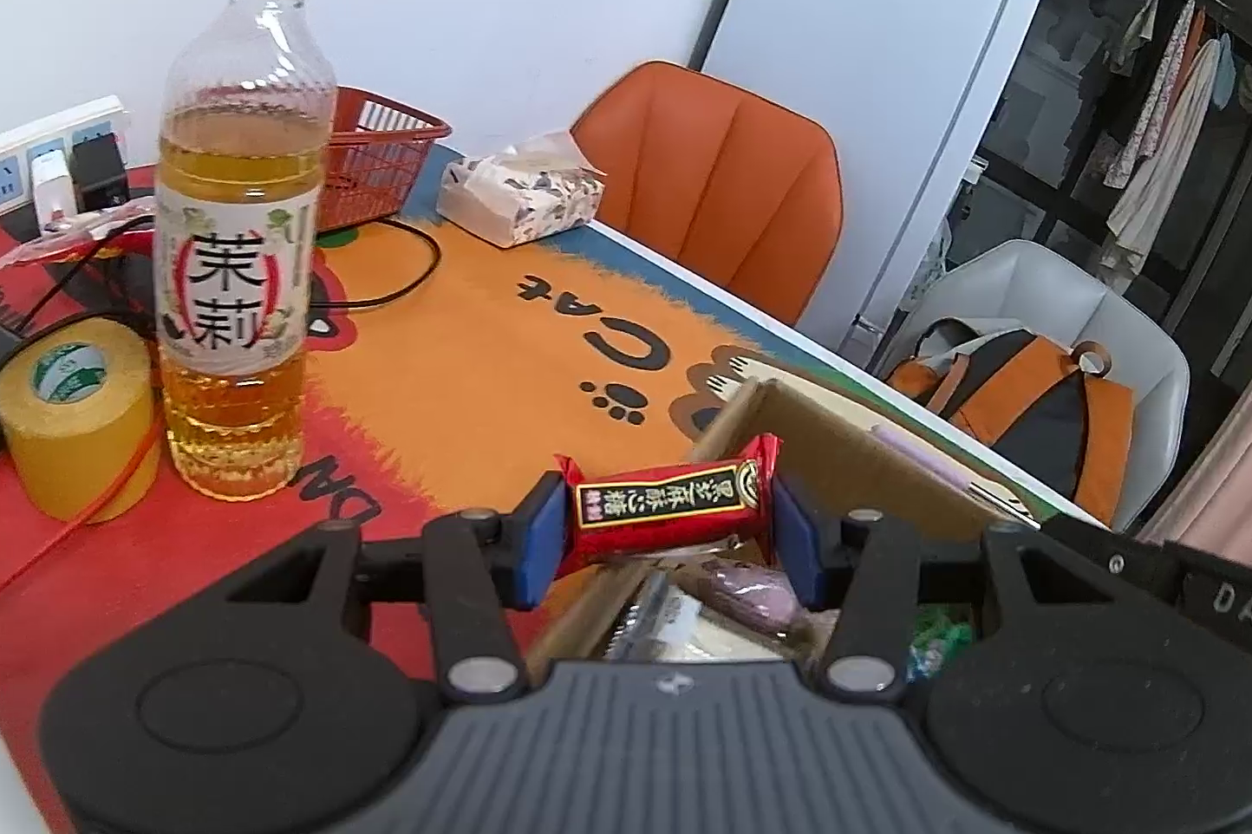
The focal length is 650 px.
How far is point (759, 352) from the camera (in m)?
0.546
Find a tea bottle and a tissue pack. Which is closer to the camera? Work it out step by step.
Tea bottle: at (238, 241), depth ≈ 17.2 cm
Tissue pack: at (524, 189), depth ≈ 53.3 cm
Depths: 17.2 < 53.3
Closer to the camera: tea bottle
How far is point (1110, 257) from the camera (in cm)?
216.0
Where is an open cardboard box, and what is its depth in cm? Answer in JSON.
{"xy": [818, 440], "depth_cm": 26.9}
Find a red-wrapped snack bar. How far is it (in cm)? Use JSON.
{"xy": [671, 505], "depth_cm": 13.7}
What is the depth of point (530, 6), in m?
0.761
